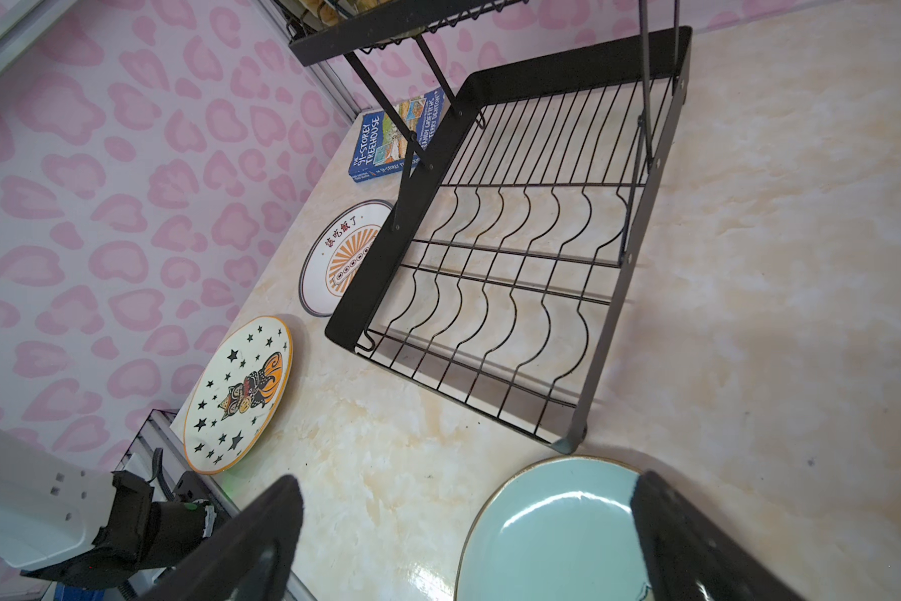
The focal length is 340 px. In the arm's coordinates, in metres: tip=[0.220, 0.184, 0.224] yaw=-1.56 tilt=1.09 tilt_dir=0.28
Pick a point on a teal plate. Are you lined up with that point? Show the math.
Teal plate: at (551, 539)
Spot straight below the gripper: (589, 512)
Offset right in the picture: about -0.032 m
Offset up in the picture: about -0.016 m
Picture right, in the arm's axes = (cos(yaw), sin(yaw)) = (cos(-1.56), sin(-1.56)) = (0.011, -1.000)
Picture up, in the arm's axes = (-sin(yaw), cos(yaw)) = (1.000, 0.011)
Move = offset right * picture right + offset up * picture up = -0.032 * (0.011, -1.000) + (-0.016) * (1.000, 0.011) = (-0.016, 0.032) m
Target = tip + move = (0.220, 0.184) + (-0.016, 0.032) = (0.204, 0.216) m
Distance to move = sqrt((-0.016)^2 + 0.032^2) = 0.036 m
Lined up (within 0.02 m)? 0.036 >= 0.02, so no
